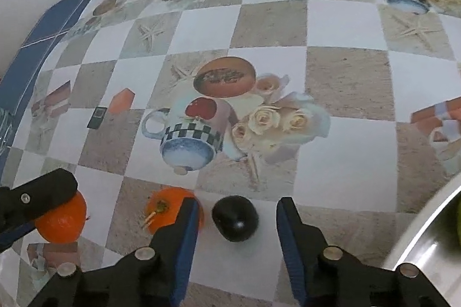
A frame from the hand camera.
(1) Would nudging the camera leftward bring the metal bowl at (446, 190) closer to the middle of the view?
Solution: no
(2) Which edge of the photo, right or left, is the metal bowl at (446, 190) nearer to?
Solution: right
